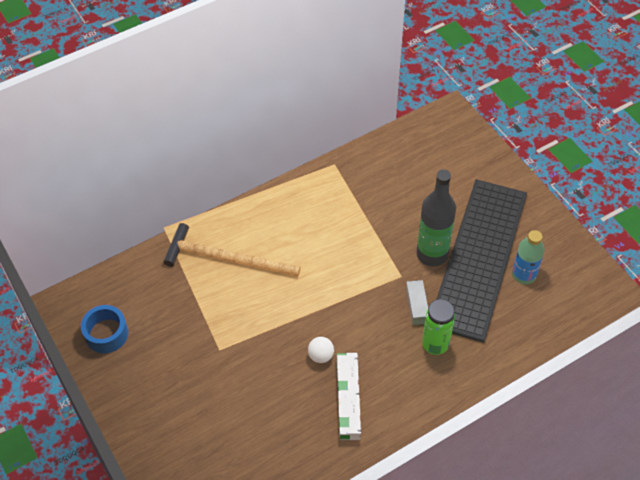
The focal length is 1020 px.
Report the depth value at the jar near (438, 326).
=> 2.15 m
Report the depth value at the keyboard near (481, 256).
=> 2.38 m
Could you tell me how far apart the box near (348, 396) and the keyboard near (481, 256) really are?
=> 0.48 m
